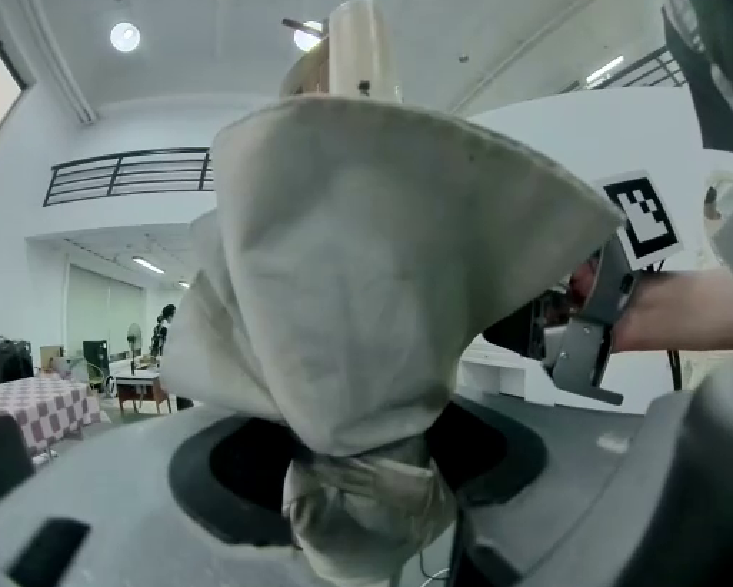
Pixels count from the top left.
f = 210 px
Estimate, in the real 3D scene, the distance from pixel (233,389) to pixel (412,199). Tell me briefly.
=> The distance from pixel (233,389) to pixel (412,199) is 8.5cm.
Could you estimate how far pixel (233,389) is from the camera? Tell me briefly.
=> Pixel (233,389) lies at roughly 6.4cm from the camera.
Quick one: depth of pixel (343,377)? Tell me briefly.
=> The depth of pixel (343,377) is 6.6cm.
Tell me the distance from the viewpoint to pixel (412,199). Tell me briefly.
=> Pixel (412,199) is at a depth of 5.7cm.
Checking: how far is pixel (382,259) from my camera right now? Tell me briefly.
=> The estimated depth of pixel (382,259) from the camera is 6.0cm.
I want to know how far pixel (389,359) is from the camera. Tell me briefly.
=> From the viewpoint of this photo, pixel (389,359) is 6.7cm away.
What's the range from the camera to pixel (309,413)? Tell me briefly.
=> From the lens, pixel (309,413) is about 6.6cm away.
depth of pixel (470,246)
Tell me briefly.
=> The distance between the lens and pixel (470,246) is 6.5cm.
